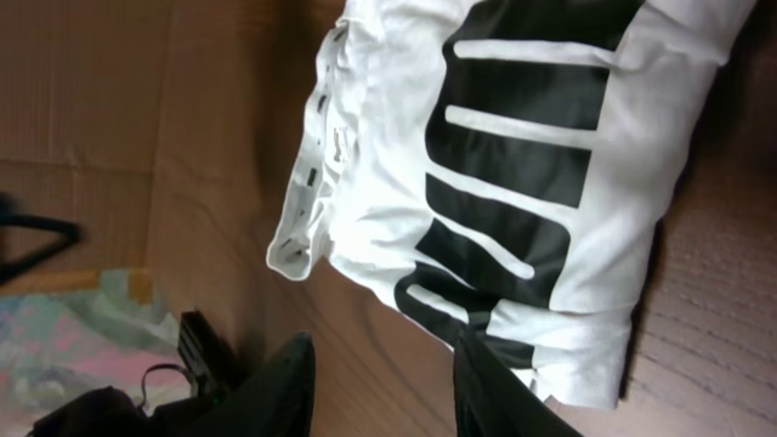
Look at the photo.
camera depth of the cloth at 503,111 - 15.4 centimetres
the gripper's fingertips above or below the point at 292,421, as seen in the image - above
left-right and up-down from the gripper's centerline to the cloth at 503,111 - 4.6 centimetres right and 4.5 centimetres up
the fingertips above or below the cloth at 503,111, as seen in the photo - below
